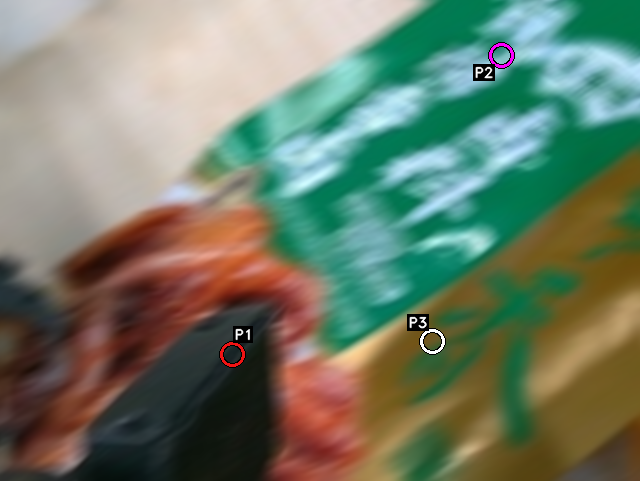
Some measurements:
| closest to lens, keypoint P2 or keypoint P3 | keypoint P3 |
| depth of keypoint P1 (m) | 0.08 |
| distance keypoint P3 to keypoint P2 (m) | 0.10 |
